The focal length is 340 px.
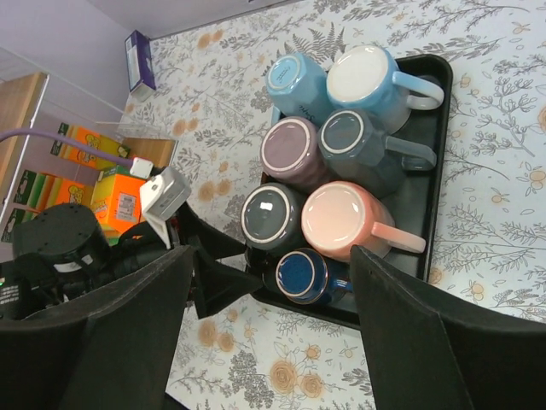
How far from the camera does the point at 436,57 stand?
0.401 metres

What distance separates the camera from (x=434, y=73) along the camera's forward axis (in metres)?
0.416

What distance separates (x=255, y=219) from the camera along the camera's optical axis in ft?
1.353

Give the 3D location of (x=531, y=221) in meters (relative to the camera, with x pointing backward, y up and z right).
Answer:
(-0.332, -0.013, 0.259)

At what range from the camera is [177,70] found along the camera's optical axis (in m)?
0.754

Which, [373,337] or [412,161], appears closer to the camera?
[373,337]

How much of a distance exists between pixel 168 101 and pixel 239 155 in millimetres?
278

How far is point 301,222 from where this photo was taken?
1.289 feet

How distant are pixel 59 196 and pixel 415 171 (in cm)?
64.1

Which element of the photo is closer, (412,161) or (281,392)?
(412,161)

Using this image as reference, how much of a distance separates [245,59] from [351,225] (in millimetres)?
440

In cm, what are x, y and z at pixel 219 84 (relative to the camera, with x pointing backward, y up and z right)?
(-65.6, 24.3, -10.5)

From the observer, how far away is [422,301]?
0.084 m

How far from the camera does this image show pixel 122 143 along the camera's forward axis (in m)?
0.782

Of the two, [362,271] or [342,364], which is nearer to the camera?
[362,271]

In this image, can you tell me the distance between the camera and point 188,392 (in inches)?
20.23

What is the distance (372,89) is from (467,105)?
0.407ft
